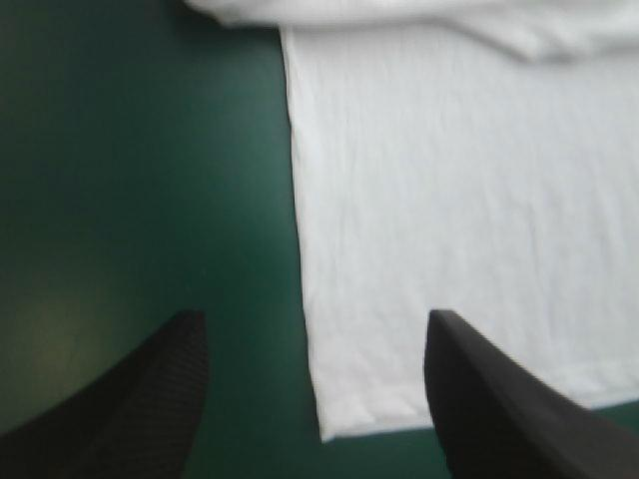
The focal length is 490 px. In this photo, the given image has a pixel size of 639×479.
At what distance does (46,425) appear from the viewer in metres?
0.07

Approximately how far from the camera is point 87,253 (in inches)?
11.64

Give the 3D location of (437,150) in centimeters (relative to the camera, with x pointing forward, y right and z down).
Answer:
(31.7, 7.8, -4.2)

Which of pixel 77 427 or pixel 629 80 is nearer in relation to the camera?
pixel 77 427

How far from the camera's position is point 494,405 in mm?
80

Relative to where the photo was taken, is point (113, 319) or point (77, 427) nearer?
point (77, 427)

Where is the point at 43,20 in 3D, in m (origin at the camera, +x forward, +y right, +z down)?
(0.304, -0.166, -0.119)

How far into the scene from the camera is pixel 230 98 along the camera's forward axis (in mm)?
309

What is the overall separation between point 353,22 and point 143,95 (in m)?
0.14

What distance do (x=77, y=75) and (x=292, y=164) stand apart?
14.0cm

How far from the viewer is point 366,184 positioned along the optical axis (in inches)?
11.95

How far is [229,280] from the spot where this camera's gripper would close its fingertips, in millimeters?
190

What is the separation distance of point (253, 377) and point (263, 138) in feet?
0.48

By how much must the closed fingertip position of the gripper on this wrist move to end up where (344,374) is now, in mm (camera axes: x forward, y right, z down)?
(184, 16, 67)

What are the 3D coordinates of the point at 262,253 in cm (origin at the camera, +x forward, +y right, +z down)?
(30.5, -3.3, 2.4)

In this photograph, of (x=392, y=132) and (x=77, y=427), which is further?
(x=392, y=132)

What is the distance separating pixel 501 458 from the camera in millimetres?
77

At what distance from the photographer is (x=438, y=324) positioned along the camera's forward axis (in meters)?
0.11

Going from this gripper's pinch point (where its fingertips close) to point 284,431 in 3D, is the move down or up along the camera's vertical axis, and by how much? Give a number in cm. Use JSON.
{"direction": "down", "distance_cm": 10.0}

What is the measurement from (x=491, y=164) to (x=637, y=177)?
0.10 meters

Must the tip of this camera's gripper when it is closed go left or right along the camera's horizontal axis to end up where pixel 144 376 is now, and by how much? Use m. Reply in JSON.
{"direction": "left", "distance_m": 0.031}

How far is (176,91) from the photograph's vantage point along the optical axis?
306 mm

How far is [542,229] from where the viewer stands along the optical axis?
32.2 centimetres

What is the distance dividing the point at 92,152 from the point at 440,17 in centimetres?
23.6

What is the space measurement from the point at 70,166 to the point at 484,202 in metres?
0.26
